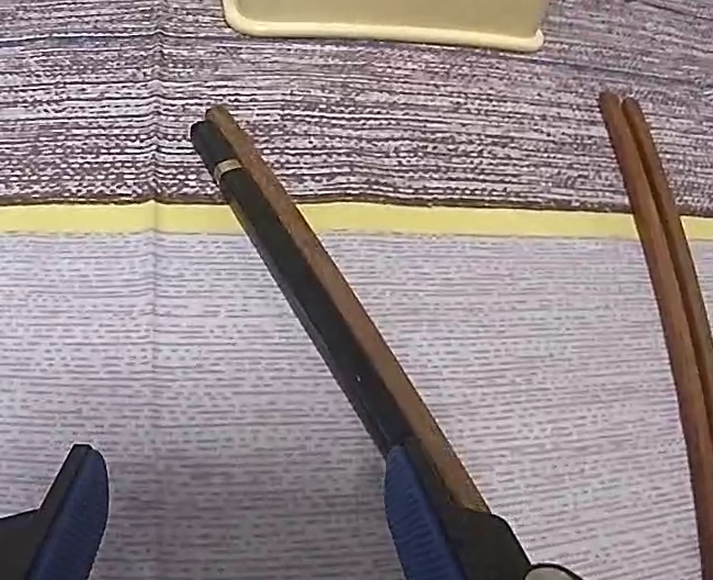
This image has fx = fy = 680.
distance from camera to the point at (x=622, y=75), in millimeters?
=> 269 mm.
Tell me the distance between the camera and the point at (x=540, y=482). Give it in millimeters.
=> 144 mm.
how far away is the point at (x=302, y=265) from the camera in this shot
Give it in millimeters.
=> 163 mm.
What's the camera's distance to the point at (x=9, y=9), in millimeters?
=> 224 mm.
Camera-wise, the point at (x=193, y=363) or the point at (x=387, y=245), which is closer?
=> The point at (x=193, y=363).
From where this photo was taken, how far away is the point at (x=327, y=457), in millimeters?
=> 139 mm.
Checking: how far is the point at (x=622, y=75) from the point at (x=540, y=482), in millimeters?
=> 199 mm.
